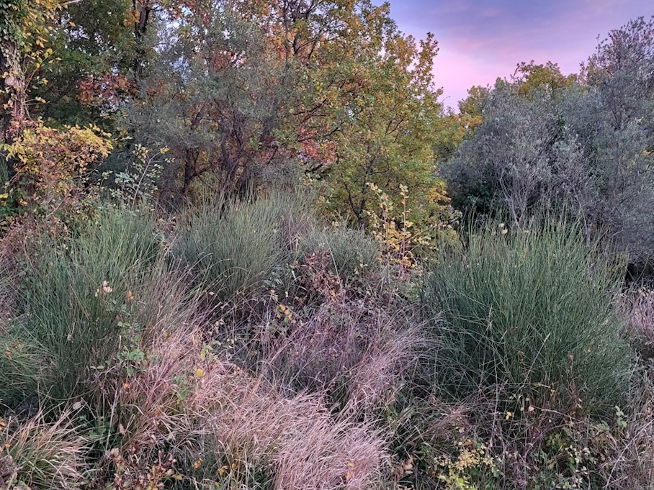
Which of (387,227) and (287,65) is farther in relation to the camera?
(287,65)

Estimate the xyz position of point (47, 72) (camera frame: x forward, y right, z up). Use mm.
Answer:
(11018, -6882, 4261)

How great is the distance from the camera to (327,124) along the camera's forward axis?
8458 millimetres

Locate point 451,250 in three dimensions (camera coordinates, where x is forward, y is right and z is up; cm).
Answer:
(403, 106, -5)

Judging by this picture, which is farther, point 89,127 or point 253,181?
point 253,181

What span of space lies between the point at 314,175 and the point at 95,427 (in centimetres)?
686

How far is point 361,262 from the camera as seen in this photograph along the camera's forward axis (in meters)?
4.36

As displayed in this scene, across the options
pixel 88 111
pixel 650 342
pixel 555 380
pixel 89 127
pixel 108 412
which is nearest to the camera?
pixel 108 412

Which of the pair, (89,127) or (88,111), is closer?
(89,127)

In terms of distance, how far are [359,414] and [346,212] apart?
17.7 ft

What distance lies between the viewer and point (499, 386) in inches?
119

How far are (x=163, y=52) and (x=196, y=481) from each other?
7751mm

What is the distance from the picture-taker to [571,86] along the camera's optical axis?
13097mm

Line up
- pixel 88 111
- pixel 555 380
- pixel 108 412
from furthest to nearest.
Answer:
1. pixel 88 111
2. pixel 555 380
3. pixel 108 412

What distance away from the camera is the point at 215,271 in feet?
13.1

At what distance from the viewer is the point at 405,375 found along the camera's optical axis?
10.7ft

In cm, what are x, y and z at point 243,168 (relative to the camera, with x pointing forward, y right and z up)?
(795, -146, 134)

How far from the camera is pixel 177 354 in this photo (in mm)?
2537

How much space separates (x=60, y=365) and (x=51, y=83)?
39.2 ft

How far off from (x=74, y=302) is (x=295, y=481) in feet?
4.90

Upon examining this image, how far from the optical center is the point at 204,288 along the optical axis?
3.92 meters

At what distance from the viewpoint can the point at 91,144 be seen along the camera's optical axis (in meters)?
4.86

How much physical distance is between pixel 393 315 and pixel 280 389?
1.24 meters
